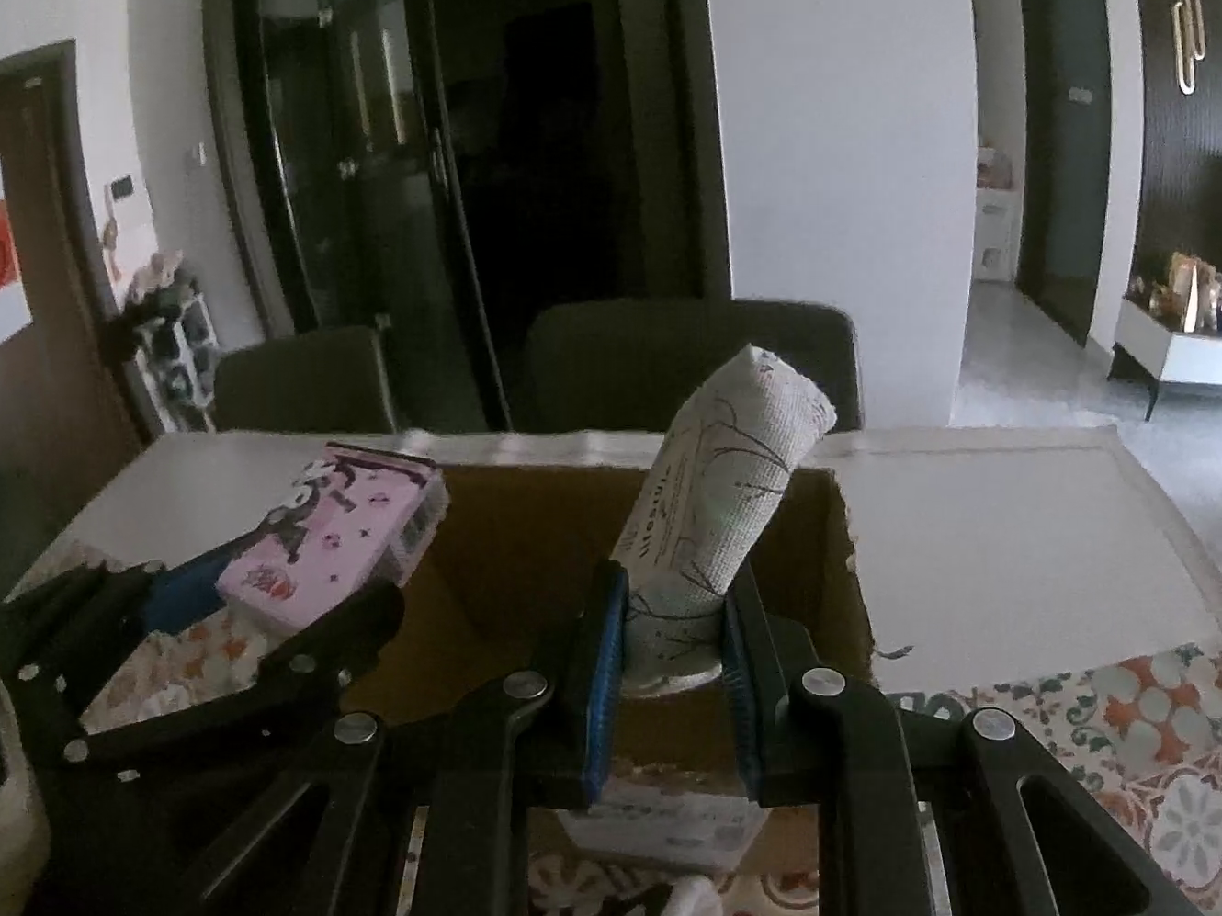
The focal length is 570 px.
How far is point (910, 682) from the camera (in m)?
0.306
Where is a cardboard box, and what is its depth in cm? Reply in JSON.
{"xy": [515, 549], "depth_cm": 30.0}
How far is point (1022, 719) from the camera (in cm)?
26.3
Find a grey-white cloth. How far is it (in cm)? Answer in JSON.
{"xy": [735, 442], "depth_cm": 12.4}
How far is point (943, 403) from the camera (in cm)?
140.8
